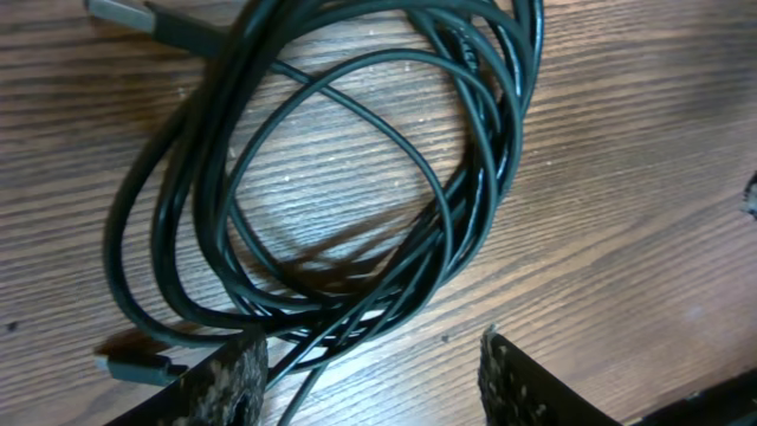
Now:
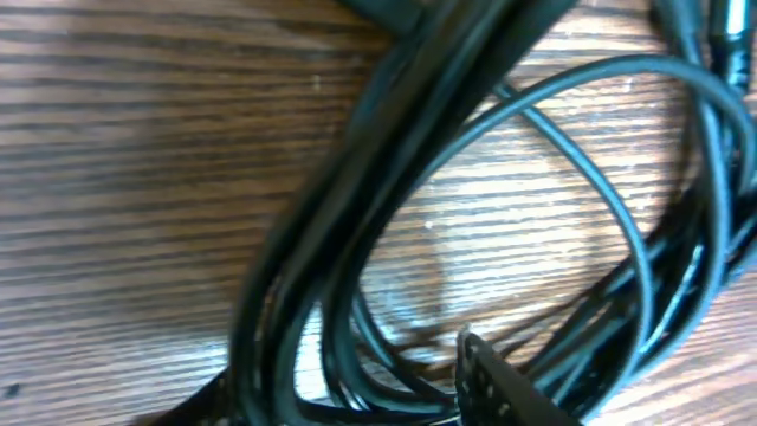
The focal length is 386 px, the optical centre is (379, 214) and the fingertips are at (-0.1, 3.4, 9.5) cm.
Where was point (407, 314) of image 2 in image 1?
[290, 243]
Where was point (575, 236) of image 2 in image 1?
[401, 174]
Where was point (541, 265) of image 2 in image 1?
[381, 198]
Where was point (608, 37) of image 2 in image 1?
[383, 36]
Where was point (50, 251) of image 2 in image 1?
[21, 225]
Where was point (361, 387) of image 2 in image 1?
[263, 296]
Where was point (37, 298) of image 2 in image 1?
[16, 260]
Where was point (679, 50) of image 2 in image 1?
[431, 40]
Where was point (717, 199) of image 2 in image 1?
[481, 140]
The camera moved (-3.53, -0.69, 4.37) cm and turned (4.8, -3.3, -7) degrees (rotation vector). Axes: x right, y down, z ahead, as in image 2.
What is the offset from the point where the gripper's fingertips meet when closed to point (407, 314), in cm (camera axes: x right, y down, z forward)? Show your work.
In image 1: (290, 243)
Lens distortion: small
Without the rotation = (290, 243) rotated by (-4.8, 3.3, 7) degrees = (308, 265)
Shift in x = 308 - 407 = -99 px
Pixels from centre = 308 - 379 = -71 px
Depth = (focal length * move right - pixels from centre * move ahead) / shift = (386 * (-3.53) - (-71) * 4.37) / (-99) = (-1362.58 - (-310.27)) / (-99) = -1052.31 / (-99) = 10.6 cm
Right of the camera = (x - centre x) * depth / focal length = (407 - 379) * 10.6 / 386 = 0.8 cm
Down from the camera = (y - centre y) * depth / focal length = (314 - 214) * 10.6 / 386 = 2.7 cm
From the fingertips = (right, down, depth) - fingertips = (0.8, 2.7, 10.6) - (-0.1, 3.4, 9.5) = (0.9, -0.7, 1.1) cm
Between the fingers? maybe
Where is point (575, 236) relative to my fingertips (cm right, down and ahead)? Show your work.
In image 1: (401, 174)
Lens distortion: small
Without the rotation = (401, 174) rotated by (-4.8, 3.3, 7) degrees = (426, 211)
Shift in x = 426 - 575 = -149 px
Pixels from centre = 426 - 379 = 47 px
Depth = (focal length * move right - pixels from centre * move ahead) / shift = (386 * (-3.53) - 47 * 4.37) / (-149) = (-1362.58 - 205.39) / (-149) = -1567.97 / (-149) = 10.5 cm
Right of the camera = (x - centre x) * depth / focal length = (575 - 379) * 10.5 / 386 = 5.3 cm
Down from the camera = (y - centre y) * depth / focal length = (236 - 214) * 10.5 / 386 = 0.6 cm
From the fingertips = (right, down, depth) - fingertips = (5.3, 0.6, 10.5) - (-0.1, 3.4, 9.5) = (5.4, -2.8, 1.0) cm
Between the fingers? no
